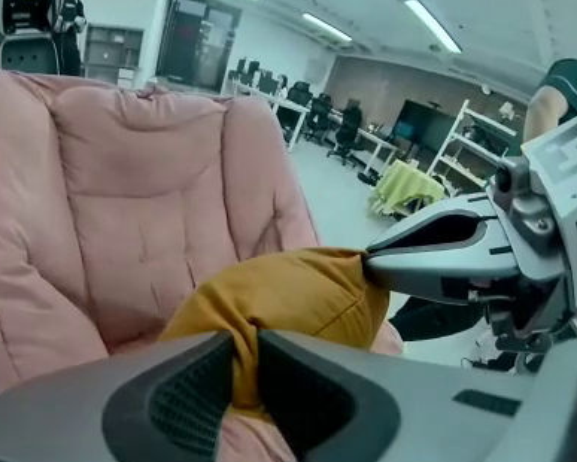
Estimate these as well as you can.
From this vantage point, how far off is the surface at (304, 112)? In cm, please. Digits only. 348.3
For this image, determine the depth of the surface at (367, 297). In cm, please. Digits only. 15.7
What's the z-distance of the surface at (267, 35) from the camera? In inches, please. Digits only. 158.3
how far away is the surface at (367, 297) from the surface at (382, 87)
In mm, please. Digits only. 5955
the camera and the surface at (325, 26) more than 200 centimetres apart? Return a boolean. true
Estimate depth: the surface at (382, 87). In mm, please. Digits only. 4607
